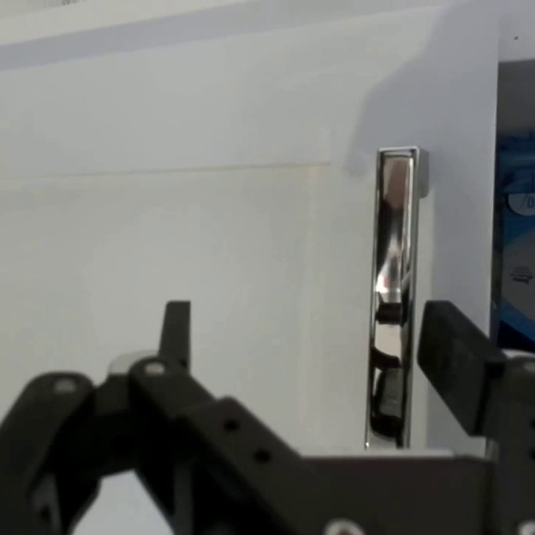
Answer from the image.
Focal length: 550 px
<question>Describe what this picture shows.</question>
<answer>A black robot gripper is positioned around a shiny metal handle on a white cabinet door or drawer front, with some blue items partly visible at the right.</answer>
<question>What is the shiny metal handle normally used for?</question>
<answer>Pulling something open or closed</answer>
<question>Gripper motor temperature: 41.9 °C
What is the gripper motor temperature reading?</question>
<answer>41.9 °C</answer>
<question>Along its longest axis, how long is the chrome bar handle at (394, 246), in cm? Say it as you would aloud.</question>
<answer>ten centimetres</answer>
